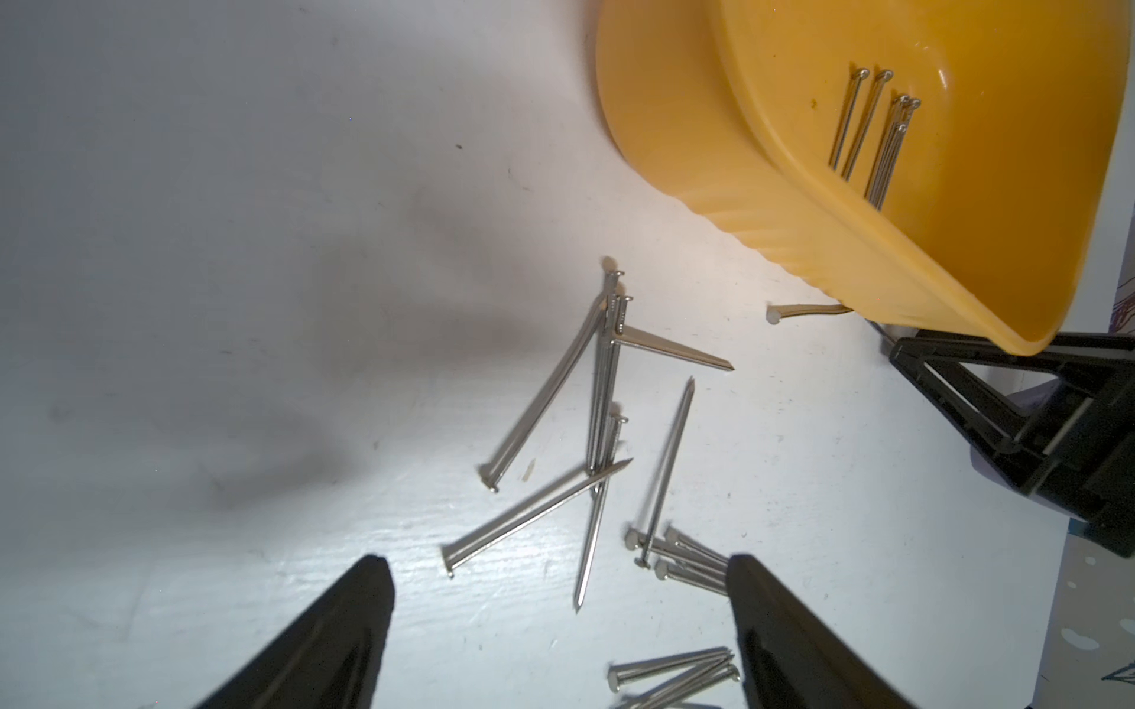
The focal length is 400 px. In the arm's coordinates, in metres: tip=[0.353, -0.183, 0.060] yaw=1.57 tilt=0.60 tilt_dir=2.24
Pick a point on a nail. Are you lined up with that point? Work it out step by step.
Nail: pixel (687, 394)
Going straight down, the gripper lands at: (498, 491)
Gap right in the picture ≈ 0.083 m
Gap up in the picture ≈ 0.023 m
Picture right, in the arm's axes = (cos(yaw), sin(yaw)) = (cos(1.57), sin(1.57)) = (0.001, 1.000)
Picture up, in the arm's axes = (-sin(yaw), cos(yaw)) = (-1.000, 0.001)
Move = gap right × picture right + gap up × picture up = 0.083 × (0.001, 1.000) + 0.023 × (-1.000, 0.001) = (-0.023, 0.083) m
Goal = tip + move = (0.353, -0.183) + (-0.023, 0.083) = (0.330, -0.100) m
Length of the move = √((-0.023)² + 0.083²) = 0.086 m
Lined up (within 0.02 m)? 0.086 ≥ 0.02, so no
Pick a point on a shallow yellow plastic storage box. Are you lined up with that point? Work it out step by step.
Shallow yellow plastic storage box: pixel (723, 77)
Going straight down, the gripper lands at: (498, 491)
Gap right in the picture ≈ 0.032 m
Gap up in the picture ≈ 0.105 m
Picture right, in the arm's axes = (cos(yaw), sin(yaw)) = (cos(1.57), sin(1.57)) = (0.001, 1.000)
Picture up, in the arm's axes = (-sin(yaw), cos(yaw)) = (-1.000, 0.001)
Move = gap right × picture right + gap up × picture up = 0.032 × (0.001, 1.000) + 0.105 × (-1.000, 0.001) = (-0.105, 0.032) m
Goal = tip + move = (0.353, -0.183) + (-0.105, 0.032) = (0.248, -0.151) m
Length of the move = √((-0.105)² + 0.032²) = 0.110 m
Lined up (within 0.02 m)? 0.110 ≥ 0.02, so no
